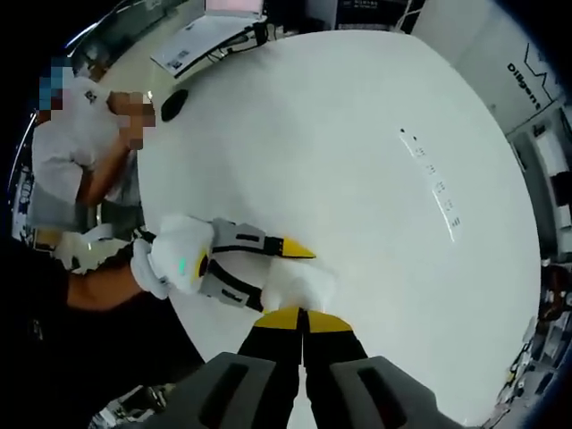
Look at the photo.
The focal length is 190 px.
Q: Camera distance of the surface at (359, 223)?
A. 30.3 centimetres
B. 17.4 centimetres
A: A.
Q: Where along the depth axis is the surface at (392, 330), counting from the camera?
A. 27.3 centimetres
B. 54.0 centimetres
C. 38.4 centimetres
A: A.
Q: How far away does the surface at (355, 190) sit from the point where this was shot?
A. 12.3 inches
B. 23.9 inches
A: A.
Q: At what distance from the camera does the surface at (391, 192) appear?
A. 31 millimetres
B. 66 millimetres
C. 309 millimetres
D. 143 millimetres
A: C.
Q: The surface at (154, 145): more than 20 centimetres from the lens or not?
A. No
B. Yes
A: B.
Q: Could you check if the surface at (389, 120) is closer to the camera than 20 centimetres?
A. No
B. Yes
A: A.
